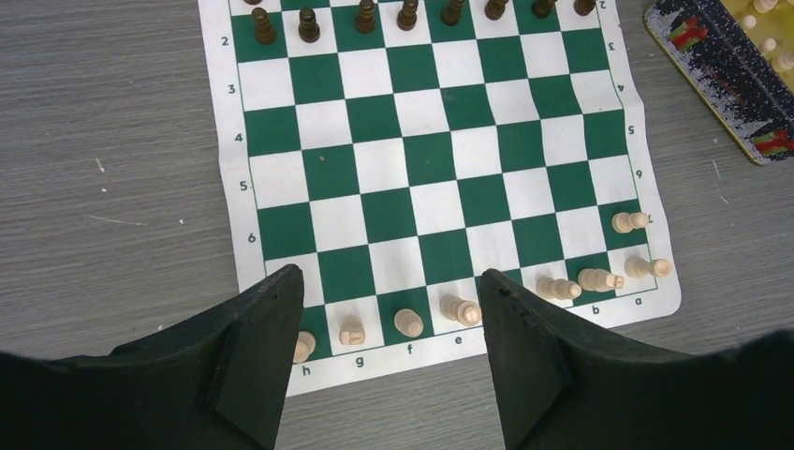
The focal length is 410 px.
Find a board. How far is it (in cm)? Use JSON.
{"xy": [433, 157], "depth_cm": 30.6}
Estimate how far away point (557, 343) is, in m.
0.078
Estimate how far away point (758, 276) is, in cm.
33.4
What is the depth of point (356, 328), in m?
0.259
